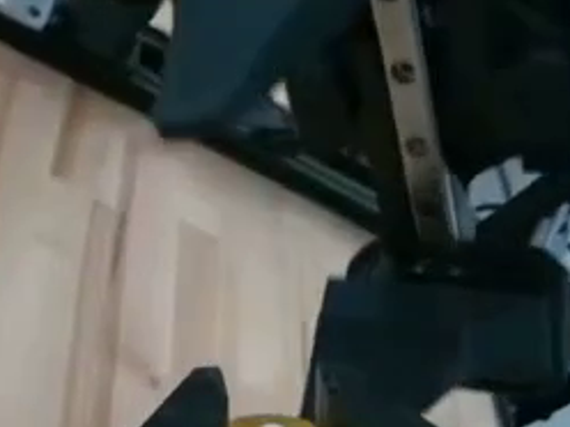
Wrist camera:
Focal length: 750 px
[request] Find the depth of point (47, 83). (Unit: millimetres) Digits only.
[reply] 467
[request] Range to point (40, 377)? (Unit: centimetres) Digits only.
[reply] 33.3
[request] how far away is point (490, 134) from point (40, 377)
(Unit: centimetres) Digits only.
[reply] 23.9
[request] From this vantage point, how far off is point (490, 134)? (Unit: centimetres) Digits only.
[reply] 18.6
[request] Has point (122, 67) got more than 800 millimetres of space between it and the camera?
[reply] No.
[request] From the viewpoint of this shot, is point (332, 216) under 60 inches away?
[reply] Yes.
